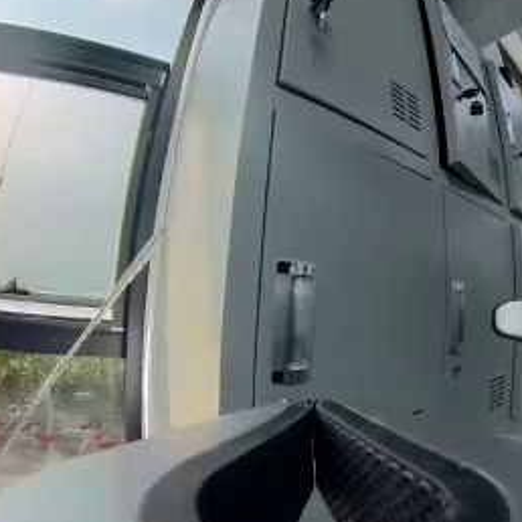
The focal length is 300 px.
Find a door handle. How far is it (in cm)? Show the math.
Pixel: (292, 320)
Opposite edges: (290, 384), (295, 262)
Span in the image = sqrt((295 - 290)**2 + (384 - 262)**2) = 122 px
Actual span ~ 11.0 cm
Depth = focal length * actual span / span in the image = 300 * 11.0 / 122 = 27.0 cm
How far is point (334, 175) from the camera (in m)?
0.32
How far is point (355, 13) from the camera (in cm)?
37.8
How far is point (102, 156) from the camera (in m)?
0.81
